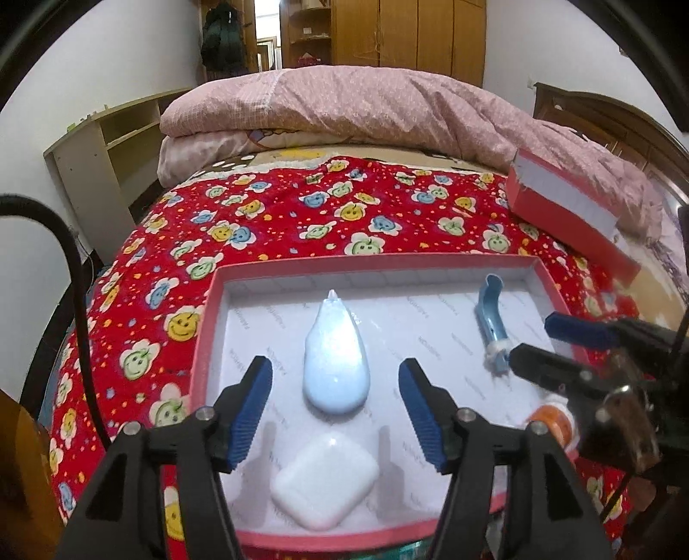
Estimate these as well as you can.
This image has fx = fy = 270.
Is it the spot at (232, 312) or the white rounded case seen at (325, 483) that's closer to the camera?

the white rounded case seen at (325, 483)

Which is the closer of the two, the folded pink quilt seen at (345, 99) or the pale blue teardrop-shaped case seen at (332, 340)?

the pale blue teardrop-shaped case

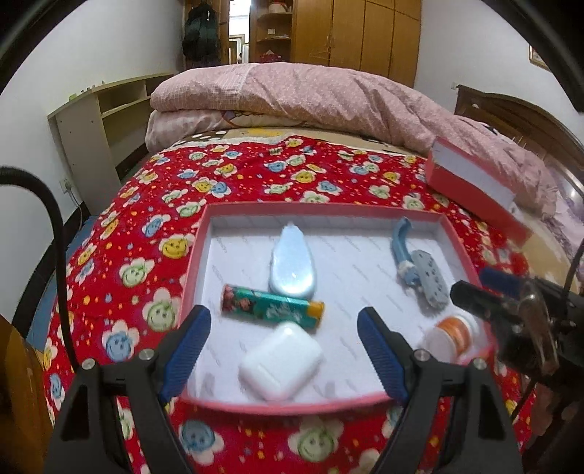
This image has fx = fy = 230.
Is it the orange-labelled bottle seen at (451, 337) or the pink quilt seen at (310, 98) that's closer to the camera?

the orange-labelled bottle

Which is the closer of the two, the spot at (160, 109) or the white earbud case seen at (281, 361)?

the white earbud case seen at (281, 361)

